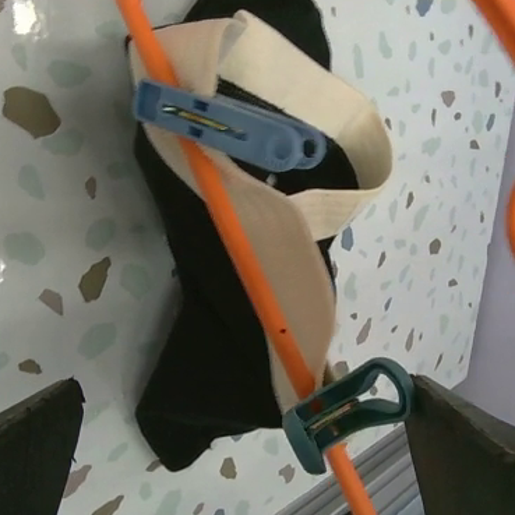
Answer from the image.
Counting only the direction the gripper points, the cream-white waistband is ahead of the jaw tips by four centimetres.
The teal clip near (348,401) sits three centimetres from the gripper's fingertips.
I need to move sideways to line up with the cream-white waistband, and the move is two centimetres to the right.
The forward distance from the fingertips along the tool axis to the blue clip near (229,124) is five centimetres.
